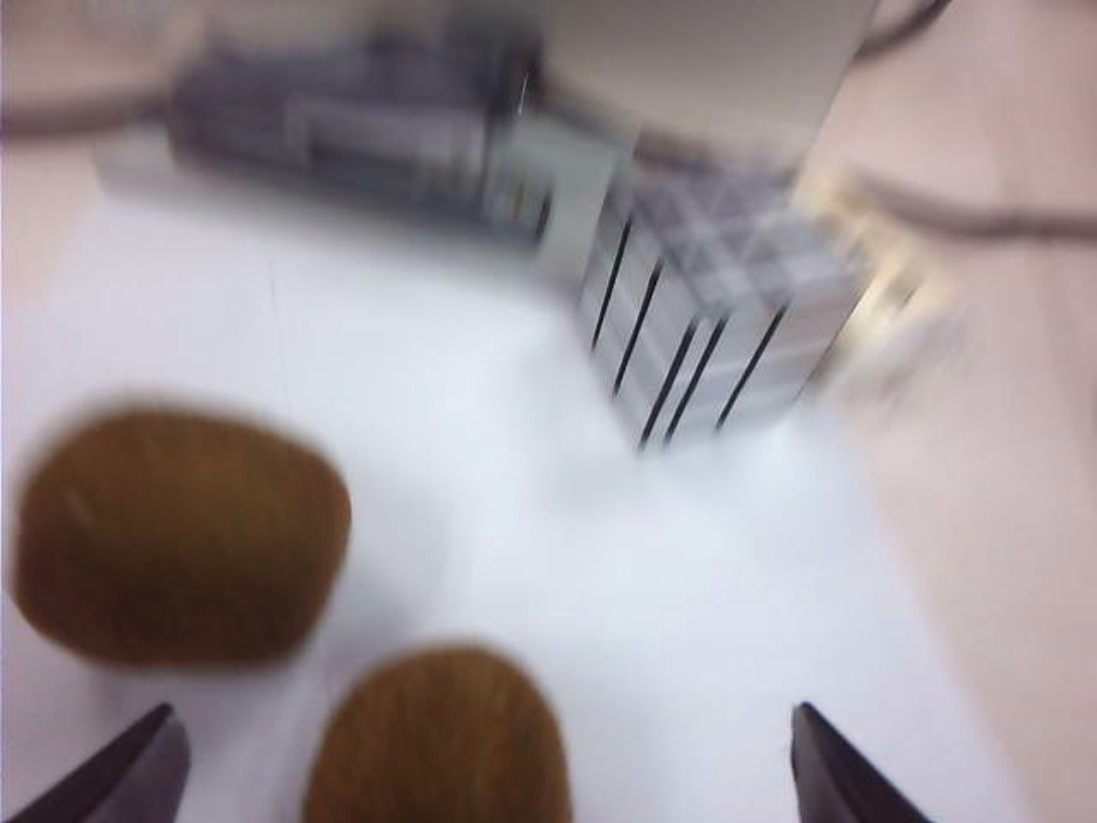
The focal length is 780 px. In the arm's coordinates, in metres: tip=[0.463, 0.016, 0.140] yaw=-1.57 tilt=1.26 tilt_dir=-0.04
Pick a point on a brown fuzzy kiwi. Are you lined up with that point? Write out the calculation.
Brown fuzzy kiwi: at (184, 535)
Where the gripper would land if it went straight down: (468, 816)
Offset right in the image: about -0.063 m
Offset up in the image: about 0.048 m
Image right, in the arm's axes = (cos(yaw), sin(yaw)) = (cos(-1.57), sin(-1.57)) = (0.001, -1.000)
Image up, in the arm's axes = (-sin(yaw), cos(yaw)) = (1.000, 0.001)
Move = offset right * image right + offset up * image up = -0.063 * (0.001, -1.000) + 0.048 * (1.000, 0.001) = (0.048, 0.063) m
Target = tip + move = (0.463, 0.016) + (0.048, 0.063) = (0.511, 0.079) m
Length of the move = sqrt(0.048^2 + 0.063^2) = 0.079 m
Lined up (within 0.02 m)? 0.079 >= 0.02, so no
